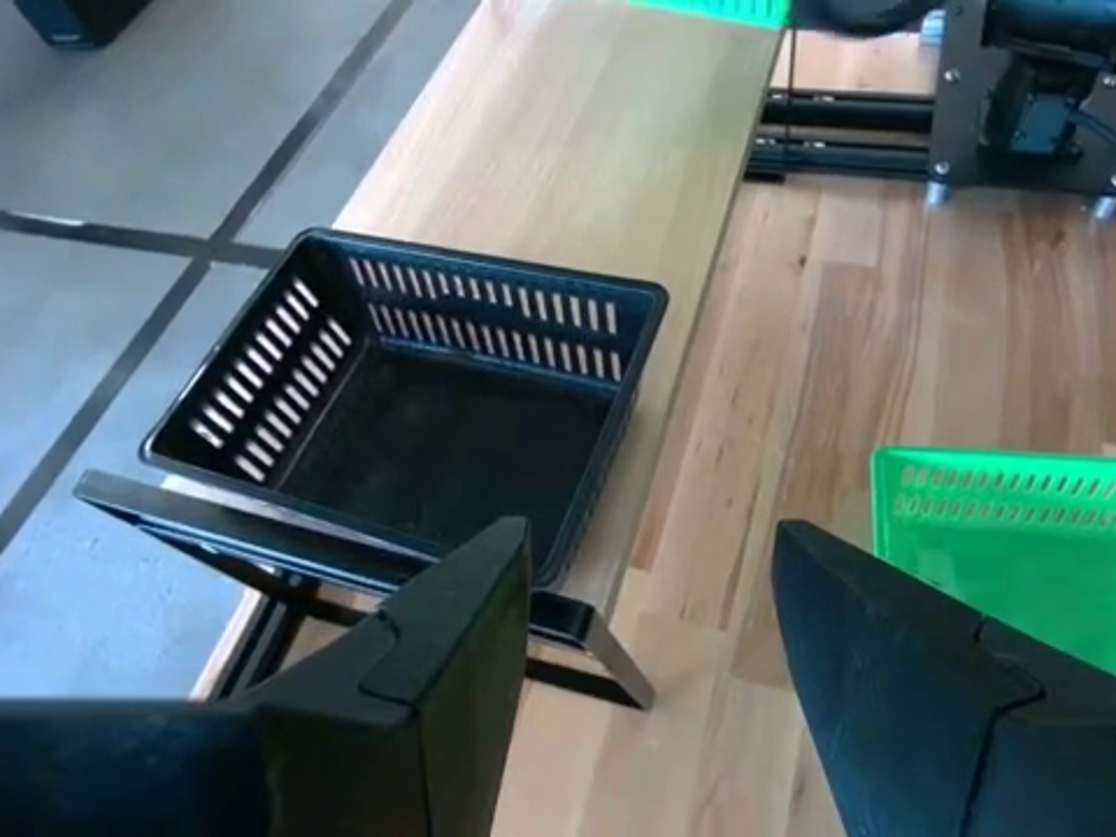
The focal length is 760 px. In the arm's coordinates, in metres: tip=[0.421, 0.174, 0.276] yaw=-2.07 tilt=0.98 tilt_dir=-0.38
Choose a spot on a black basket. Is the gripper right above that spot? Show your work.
Black basket: pixel (403, 405)
Spot straight below the gripper: (731, 830)
Gap right in the image ≈ -0.114 m
Gap up in the image ≈ 0.138 m
Image right, in the arm's axes = (cos(yaw), sin(yaw)) = (cos(-2.07), sin(-2.07)) = (-0.479, -0.878)
Image up, in the arm's axes = (-sin(yaw), cos(yaw)) = (0.878, -0.479)
Move = gap right × image right + gap up × image up = -0.114 × (-0.479, -0.878) + 0.138 × (0.878, -0.479) = (0.176, 0.034) m
Goal = tip + move = (0.421, 0.174) + (0.176, 0.034) = (0.597, 0.208) m
Distance to move = √(0.176² + 0.034²) = 0.179 m
Lined up (within 0.02 m)? 0.179 ≥ 0.02, so no
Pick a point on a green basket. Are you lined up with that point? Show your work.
Green basket: pixel (1086, 547)
Spot straight below the gripper: (731, 830)
Gap right in the image ≈ 0.191 m
Gap up in the image ≈ 0.122 m
Image right, in the arm's axes = (cos(yaw), sin(yaw)) = (cos(-2.07), sin(-2.07)) = (-0.479, -0.878)
Image up, in the arm's axes = (-sin(yaw), cos(yaw)) = (0.878, -0.479)
Move = gap right × image right + gap up × image up = 0.191 × (-0.479, -0.878) + 0.122 × (0.878, -0.479) = (0.016, -0.226) m
Goal = tip + move = (0.421, 0.174) + (0.016, -0.226) = (0.437, -0.052) m
Distance to move = √(0.016² + (-0.226)²) = 0.227 m
Lined up (within 0.02 m)? 0.227 ≥ 0.02, so no
